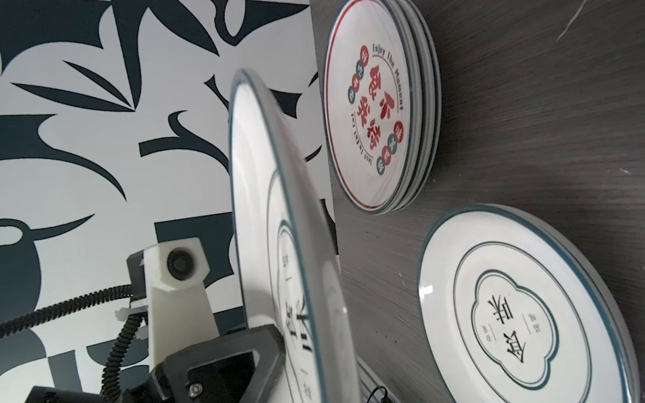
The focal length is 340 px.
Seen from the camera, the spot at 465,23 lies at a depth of 26.6 cm.
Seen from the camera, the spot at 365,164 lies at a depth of 38.8 cm.
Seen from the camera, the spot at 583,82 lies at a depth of 18.2 cm.
